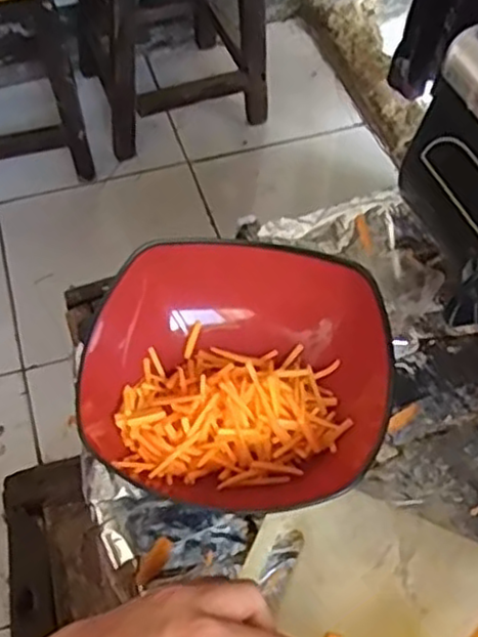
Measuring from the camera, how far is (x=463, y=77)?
1.432ft

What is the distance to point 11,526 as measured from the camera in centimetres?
102.7

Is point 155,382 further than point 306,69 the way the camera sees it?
No

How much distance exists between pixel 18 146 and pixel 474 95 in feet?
3.675

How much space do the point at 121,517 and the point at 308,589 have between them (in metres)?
0.118

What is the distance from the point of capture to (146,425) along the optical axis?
0.433m

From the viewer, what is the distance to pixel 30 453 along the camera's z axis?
1.098 meters

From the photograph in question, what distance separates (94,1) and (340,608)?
143.2 cm

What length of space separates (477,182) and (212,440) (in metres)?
0.221

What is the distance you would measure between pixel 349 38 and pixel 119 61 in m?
0.600

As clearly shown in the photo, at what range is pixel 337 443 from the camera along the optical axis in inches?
17.25

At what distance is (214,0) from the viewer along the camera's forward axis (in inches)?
64.44

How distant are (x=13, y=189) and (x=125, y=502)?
1.115 meters

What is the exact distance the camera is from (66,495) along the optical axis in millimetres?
1029

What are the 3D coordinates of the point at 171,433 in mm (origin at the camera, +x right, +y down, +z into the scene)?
(-43, 71, 437)

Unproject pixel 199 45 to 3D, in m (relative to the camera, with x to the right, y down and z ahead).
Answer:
(-0.100, -0.647, 1.703)

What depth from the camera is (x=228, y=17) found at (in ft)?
5.236

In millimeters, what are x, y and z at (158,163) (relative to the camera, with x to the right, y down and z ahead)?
(-172, -322, 1482)

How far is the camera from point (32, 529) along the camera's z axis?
1018 millimetres
